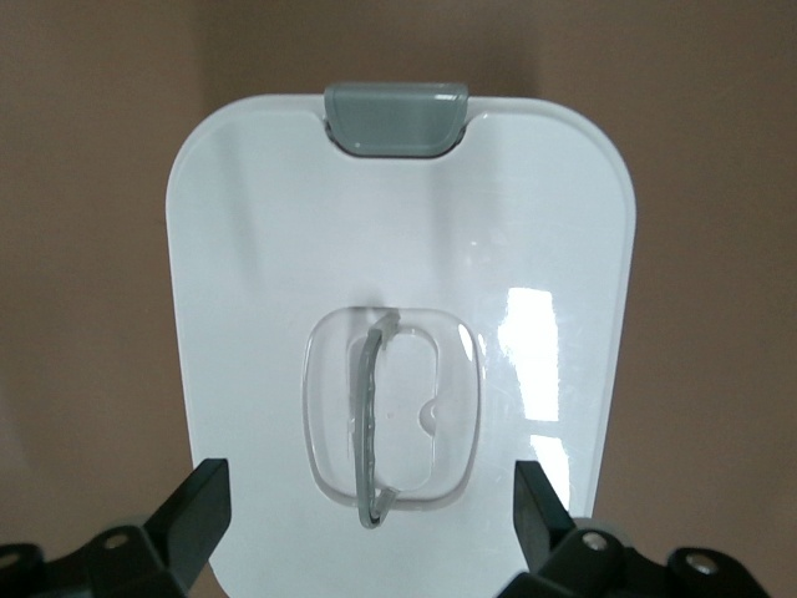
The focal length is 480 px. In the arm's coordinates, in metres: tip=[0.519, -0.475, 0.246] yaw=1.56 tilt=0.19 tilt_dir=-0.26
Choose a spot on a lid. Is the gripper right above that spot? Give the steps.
Lid: pixel (400, 320)
Going straight down, the gripper lands at: (391, 372)
Offset right in the image ≈ 0.005 m
Offset up in the image ≈ 0.029 m
Image right, in the arm's axes = (cos(yaw), sin(yaw)) = (cos(1.56), sin(1.56)) = (0.011, 1.000)
Image up, in the arm's axes = (-sin(yaw), cos(yaw)) = (-1.000, 0.011)
Move = offset right × image right + offset up × image up = 0.005 × (0.011, 1.000) + 0.029 × (-1.000, 0.011) = (-0.029, 0.005) m
New position = tip + move = (0.519, -0.475) + (-0.029, 0.005) = (0.490, -0.470) m
Distance to move = √((-0.029)² + 0.005²) = 0.029 m
Lined up (within 0.02 m)? 0.029 ≥ 0.02, so no
